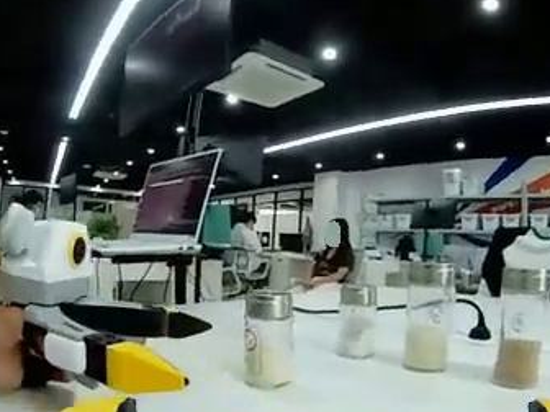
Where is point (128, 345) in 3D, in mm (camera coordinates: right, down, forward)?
(-83, 72, 166)

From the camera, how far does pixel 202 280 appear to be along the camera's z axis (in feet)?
7.097

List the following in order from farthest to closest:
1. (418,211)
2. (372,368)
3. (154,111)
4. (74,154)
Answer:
(74,154) → (418,211) → (154,111) → (372,368)

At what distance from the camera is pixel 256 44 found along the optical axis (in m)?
2.834

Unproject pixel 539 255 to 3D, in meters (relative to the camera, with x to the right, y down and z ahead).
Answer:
(0.867, 0.143, 0.891)

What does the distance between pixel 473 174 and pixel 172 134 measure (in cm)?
474.2

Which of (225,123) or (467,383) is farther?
(225,123)

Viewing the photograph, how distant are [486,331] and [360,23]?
2.997 metres

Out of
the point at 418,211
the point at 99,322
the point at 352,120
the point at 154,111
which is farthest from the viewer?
the point at 352,120

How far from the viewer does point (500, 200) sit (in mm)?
4287

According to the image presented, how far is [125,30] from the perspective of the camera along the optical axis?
2829 mm

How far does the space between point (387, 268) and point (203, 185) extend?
10.531ft

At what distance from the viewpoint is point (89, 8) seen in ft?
7.906

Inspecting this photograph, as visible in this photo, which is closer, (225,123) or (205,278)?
(205,278)

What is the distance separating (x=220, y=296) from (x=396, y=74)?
2970 mm

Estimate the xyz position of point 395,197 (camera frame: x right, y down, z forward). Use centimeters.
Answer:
(201.4, -17.8, 559.3)

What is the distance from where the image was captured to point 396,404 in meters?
0.238

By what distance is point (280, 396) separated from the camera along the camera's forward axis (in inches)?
10.42

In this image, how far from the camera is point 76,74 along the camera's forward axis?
3.463 meters

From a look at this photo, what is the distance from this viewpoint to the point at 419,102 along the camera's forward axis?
13.214 feet

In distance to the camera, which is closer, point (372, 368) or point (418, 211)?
point (372, 368)

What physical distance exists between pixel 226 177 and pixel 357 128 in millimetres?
2785

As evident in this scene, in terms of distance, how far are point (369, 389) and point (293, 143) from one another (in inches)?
197.31
